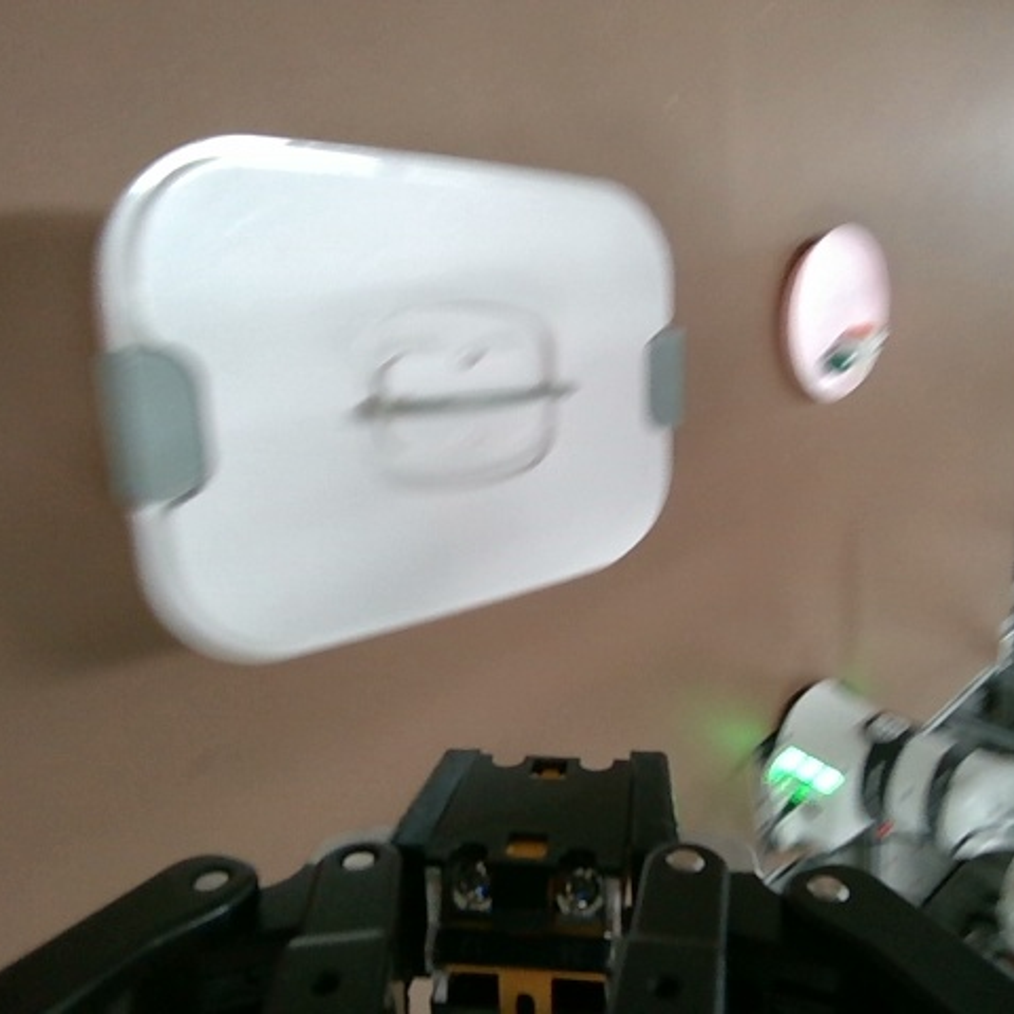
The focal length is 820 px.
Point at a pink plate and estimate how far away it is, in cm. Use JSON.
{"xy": [835, 313], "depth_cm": 91.7}
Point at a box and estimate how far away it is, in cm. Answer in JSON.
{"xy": [385, 381], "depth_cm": 41.1}
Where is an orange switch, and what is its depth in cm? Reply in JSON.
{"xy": [533, 850], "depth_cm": 12.0}
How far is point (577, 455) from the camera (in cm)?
50.7
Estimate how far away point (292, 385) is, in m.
0.38
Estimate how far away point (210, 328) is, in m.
0.35
